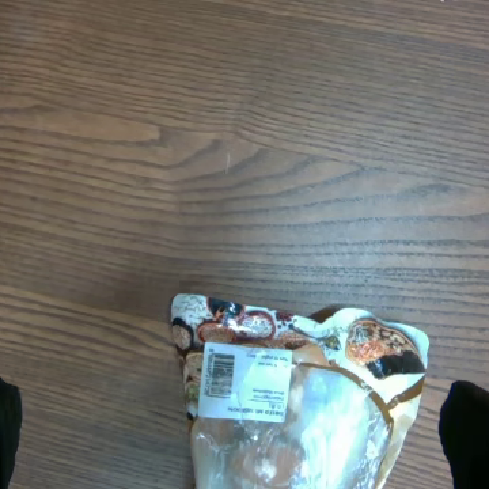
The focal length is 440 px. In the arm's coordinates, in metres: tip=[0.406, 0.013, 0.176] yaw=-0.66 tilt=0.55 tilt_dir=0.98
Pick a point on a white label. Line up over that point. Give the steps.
White label: at (245, 372)
Going straight down, the gripper lands at: (234, 330)
Gap right in the picture ≈ 0.007 m
Gap up in the picture ≈ -0.021 m
Picture right, in the arm's axes = (cos(yaw), sin(yaw)) = (cos(-0.66), sin(-0.66)) = (0.790, -0.613)
Picture up, in the arm's axes = (-sin(yaw), cos(yaw)) = (0.613, 0.790)
Move = gap right * picture right + gap up * picture up = 0.007 * (0.790, -0.613) + (-0.021) * (0.613, 0.790) = (-0.007, -0.021) m
Target = tip + move = (0.406, 0.013) + (-0.007, -0.021) = (0.399, -0.008) m
Length of the move = sqrt((-0.007)^2 + (-0.021)^2) = 0.022 m
Lined up before moving (within 0.02 m)? 0.022 >= 0.02, so no
